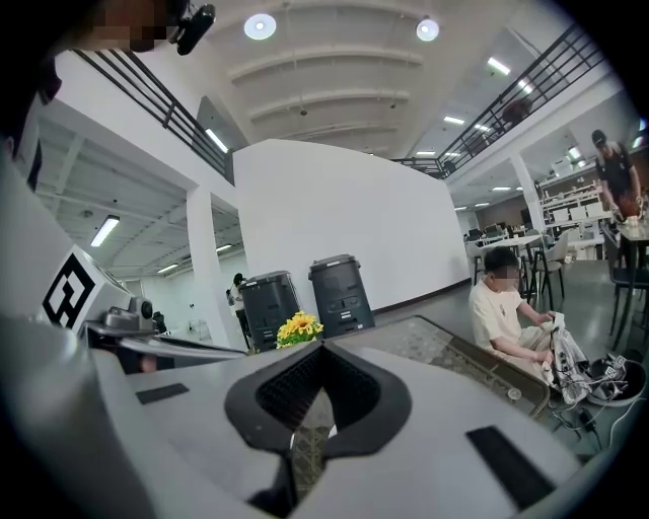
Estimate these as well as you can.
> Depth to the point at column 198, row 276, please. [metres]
About 1.415 m.
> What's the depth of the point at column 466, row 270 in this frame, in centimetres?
It's about 228.5 cm away.
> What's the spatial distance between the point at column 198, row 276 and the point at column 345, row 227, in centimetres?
Estimated: 207.0 cm.
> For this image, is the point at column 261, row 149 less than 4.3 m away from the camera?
Yep
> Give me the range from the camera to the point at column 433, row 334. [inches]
Roughly 18.8 in from the viewpoint.
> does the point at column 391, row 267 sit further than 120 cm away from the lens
Yep
